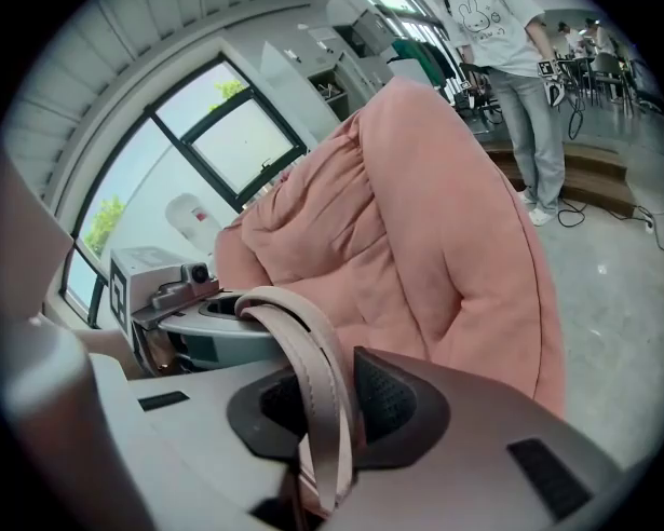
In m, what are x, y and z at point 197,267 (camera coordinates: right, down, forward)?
(-0.136, 0.001, 0.140)

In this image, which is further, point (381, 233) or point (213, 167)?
point (213, 167)

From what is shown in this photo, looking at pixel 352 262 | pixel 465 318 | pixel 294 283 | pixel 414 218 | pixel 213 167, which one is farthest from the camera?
pixel 213 167

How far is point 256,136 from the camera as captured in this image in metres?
1.364

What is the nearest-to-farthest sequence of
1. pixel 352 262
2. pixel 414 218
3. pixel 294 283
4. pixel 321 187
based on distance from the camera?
pixel 414 218 < pixel 321 187 < pixel 352 262 < pixel 294 283

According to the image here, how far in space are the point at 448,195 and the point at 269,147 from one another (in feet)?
6.333

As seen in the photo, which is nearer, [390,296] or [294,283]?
[390,296]

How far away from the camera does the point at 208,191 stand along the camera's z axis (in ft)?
4.377

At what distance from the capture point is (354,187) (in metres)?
0.265

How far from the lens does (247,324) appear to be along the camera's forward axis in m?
0.097

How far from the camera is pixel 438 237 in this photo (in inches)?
5.87

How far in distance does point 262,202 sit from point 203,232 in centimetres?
102.8

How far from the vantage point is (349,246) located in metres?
0.306

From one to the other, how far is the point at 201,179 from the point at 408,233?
1.911 meters

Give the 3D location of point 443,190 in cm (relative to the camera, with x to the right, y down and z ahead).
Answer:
(10.9, -7.5, 13.4)

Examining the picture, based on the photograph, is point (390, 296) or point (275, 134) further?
point (275, 134)

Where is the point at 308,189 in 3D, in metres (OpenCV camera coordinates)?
(-0.044, -0.140, 0.286)

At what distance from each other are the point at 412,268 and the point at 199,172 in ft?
6.362

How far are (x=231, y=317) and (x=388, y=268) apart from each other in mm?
247

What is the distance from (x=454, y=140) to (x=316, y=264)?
316 millimetres

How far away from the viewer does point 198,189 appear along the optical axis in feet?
4.206

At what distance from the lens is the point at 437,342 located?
19.5cm

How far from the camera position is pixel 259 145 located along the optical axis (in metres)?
1.411
